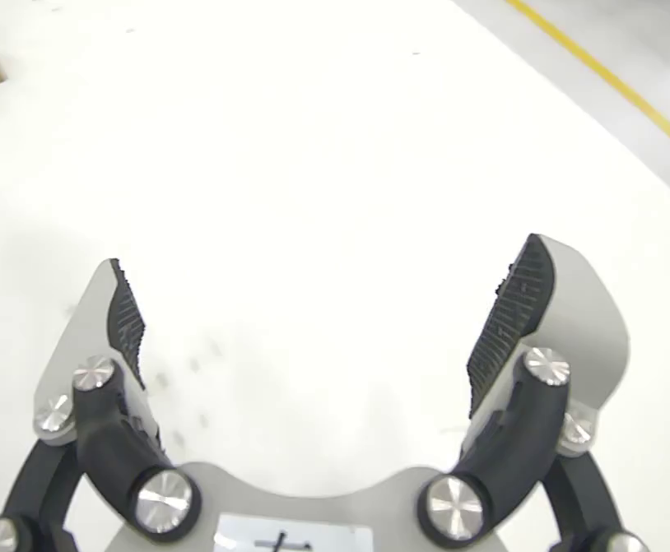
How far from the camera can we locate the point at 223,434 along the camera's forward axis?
195mm

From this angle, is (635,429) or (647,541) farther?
(635,429)

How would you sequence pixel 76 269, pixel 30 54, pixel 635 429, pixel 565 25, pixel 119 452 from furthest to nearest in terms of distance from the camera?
pixel 565 25, pixel 30 54, pixel 635 429, pixel 76 269, pixel 119 452

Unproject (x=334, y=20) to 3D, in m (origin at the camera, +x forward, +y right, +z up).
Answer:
(0.329, 0.003, 0.226)

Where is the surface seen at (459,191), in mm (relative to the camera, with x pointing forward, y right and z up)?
(276, 87, 58)

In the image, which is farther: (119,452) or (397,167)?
(397,167)

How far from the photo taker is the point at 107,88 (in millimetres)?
261

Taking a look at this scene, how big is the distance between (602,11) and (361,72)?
7.756ft

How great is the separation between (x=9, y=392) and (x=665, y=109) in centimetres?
226.0

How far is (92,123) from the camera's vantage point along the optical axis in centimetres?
24.8

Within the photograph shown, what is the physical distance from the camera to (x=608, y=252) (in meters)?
0.28

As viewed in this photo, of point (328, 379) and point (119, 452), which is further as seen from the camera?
point (328, 379)

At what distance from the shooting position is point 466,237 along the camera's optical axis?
263 millimetres

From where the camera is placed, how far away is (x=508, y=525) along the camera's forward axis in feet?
0.67

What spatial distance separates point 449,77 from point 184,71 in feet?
0.71

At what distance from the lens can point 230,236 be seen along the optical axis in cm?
23.4

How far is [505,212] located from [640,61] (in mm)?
2170

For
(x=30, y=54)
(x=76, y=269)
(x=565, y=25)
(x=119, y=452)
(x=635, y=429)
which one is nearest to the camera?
(x=119, y=452)

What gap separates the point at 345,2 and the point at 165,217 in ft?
0.89

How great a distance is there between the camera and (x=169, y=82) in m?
0.27

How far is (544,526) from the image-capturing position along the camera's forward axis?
0.683 feet

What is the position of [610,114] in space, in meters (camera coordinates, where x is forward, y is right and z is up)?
(1.564, 1.093, 0.632)

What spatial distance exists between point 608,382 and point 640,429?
8.17 inches
